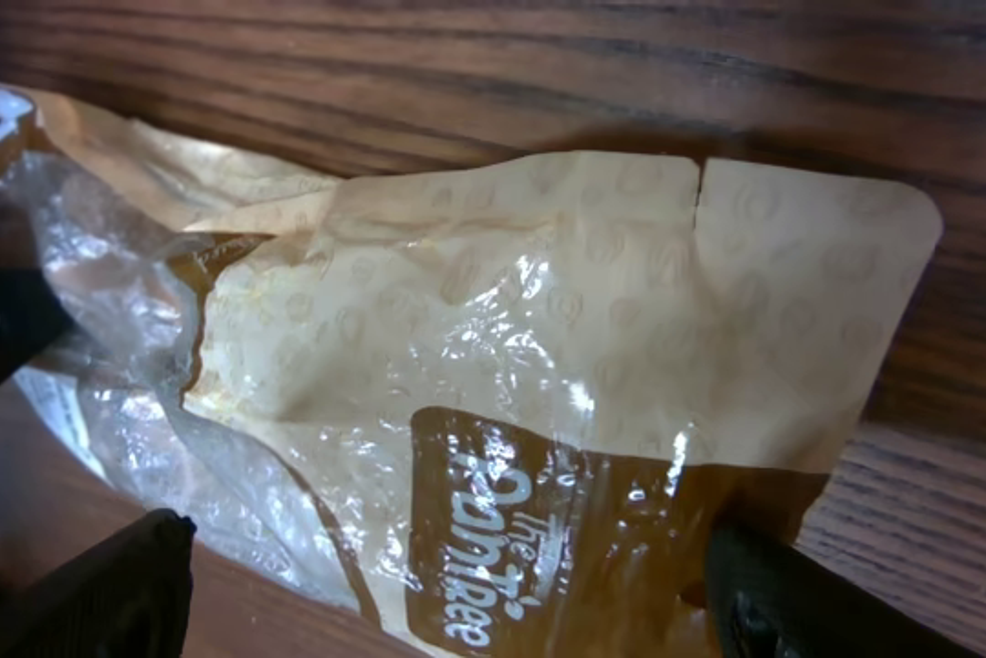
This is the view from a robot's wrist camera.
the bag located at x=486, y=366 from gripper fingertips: 29 mm
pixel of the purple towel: purple towel not visible
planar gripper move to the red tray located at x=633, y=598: red tray not visible
